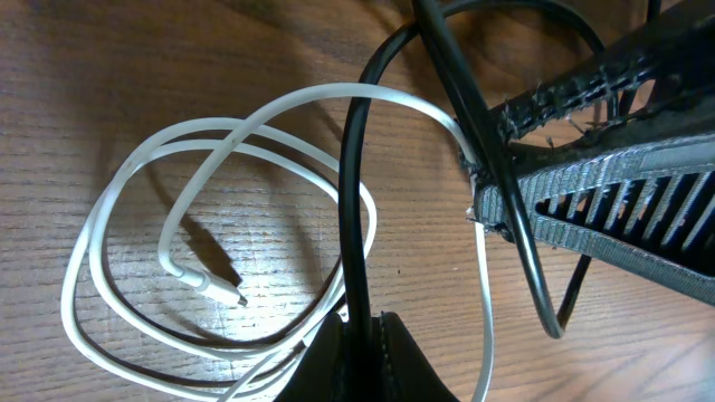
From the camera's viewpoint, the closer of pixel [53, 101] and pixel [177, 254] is pixel [53, 101].
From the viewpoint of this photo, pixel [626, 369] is 11.2 in away.
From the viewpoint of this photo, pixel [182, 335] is 5.1 in away.
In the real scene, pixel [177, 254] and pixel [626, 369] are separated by 13.3 in, point to point.
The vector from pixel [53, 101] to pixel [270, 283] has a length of 3.3 in.
